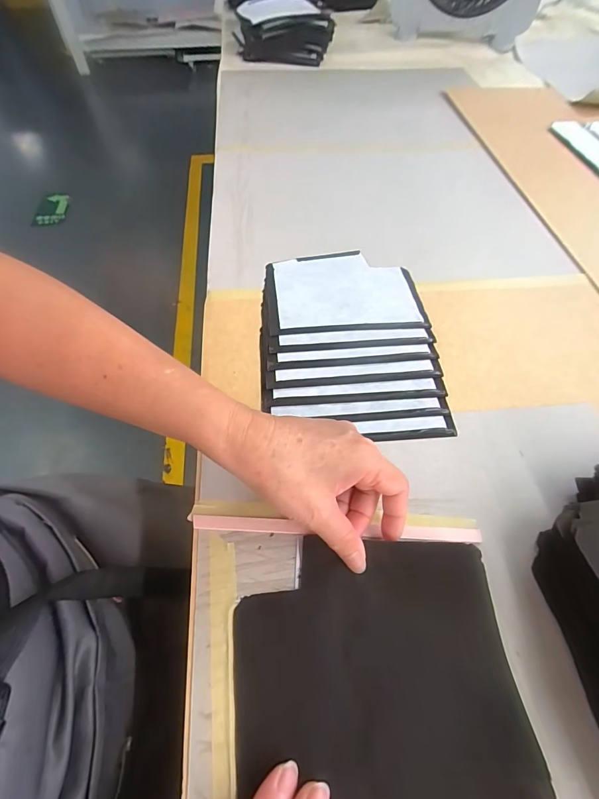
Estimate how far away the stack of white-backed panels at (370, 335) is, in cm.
39.8
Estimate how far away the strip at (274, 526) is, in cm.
29.0
